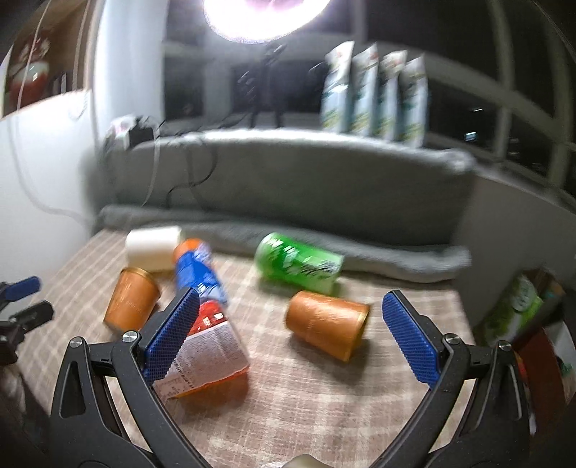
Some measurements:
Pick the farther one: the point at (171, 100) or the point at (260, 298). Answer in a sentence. That would be the point at (171, 100).
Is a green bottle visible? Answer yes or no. yes
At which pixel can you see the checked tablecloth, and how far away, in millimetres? This photo doesn't show any checked tablecloth.
